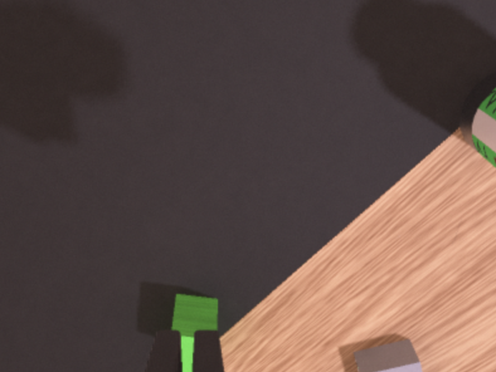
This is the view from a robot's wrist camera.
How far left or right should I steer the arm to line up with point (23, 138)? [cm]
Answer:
left by 8.9
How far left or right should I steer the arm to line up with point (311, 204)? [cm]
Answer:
right by 6.0
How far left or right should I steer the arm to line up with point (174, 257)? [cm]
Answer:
left by 1.5
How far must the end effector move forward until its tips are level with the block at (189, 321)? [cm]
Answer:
10.9
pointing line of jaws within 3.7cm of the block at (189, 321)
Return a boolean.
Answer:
false
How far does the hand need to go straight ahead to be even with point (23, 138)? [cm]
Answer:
12.5
